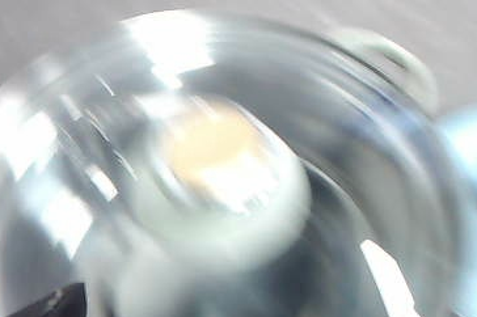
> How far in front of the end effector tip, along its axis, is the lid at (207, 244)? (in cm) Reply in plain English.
10.4 cm ahead.
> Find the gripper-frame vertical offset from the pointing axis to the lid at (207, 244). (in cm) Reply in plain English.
It's 3.9 cm down.
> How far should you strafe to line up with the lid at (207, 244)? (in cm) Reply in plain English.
Probably 3.3 cm to the left.
